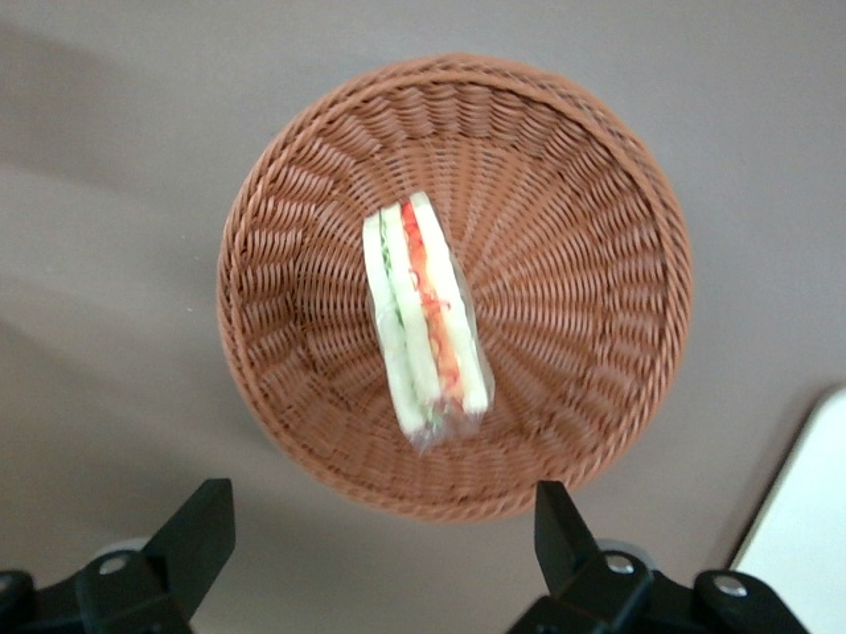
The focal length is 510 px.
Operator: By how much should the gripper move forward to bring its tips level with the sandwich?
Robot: 114 mm.
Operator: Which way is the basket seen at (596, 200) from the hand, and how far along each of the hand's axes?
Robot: 122 mm to the right, 103 mm up and 183 mm forward.
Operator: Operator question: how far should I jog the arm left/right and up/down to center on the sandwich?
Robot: 11 mm to the right and 37 mm up.
